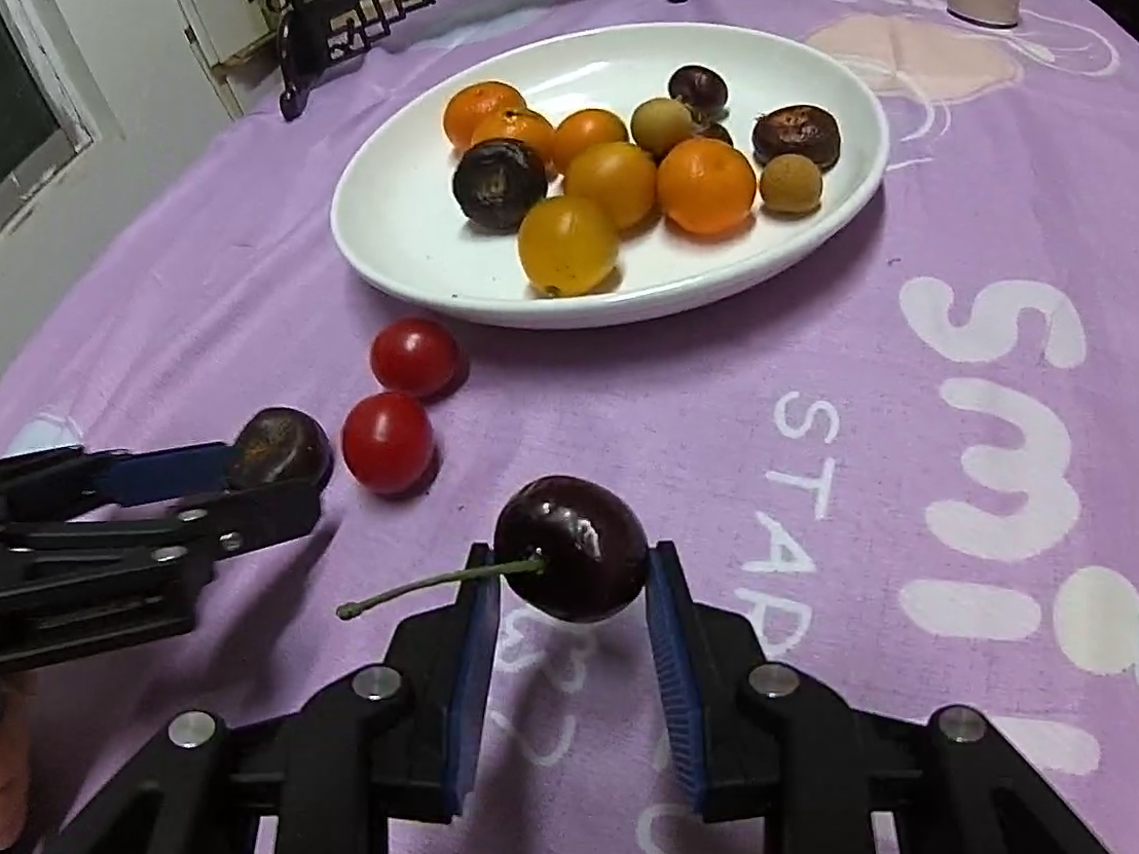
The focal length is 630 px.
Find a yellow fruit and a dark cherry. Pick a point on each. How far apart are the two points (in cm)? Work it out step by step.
Yellow fruit: pixel (565, 239), depth ≈ 21.0 cm
Dark cherry: pixel (565, 522), depth ≈ 11.4 cm
Offset across the image ≈ 7.7 cm
Depth offset = 21.0 - 11.4 = 9.6 cm
Straight-line distance = sqrt(offset across the image^2 + depth offset^2) = sqrt(7.7^2 + 9.6^2) = 12.3 cm
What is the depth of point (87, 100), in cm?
94.3
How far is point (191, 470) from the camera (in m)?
0.203
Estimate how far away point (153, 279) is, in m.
0.351
